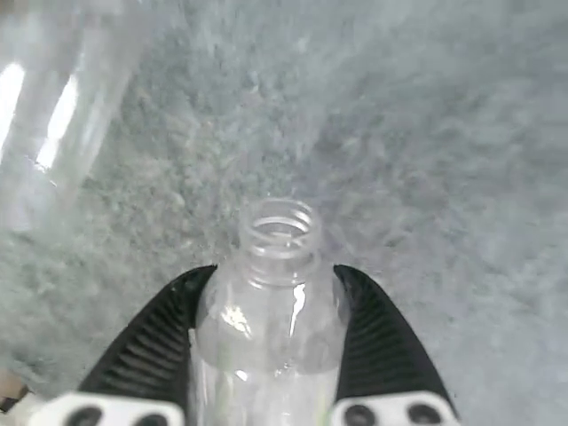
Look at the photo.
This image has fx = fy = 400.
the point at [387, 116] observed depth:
14.1cm.
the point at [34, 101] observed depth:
14.6cm.
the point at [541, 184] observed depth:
14.9cm.
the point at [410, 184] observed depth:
15.2cm.
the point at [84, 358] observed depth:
20.6cm.
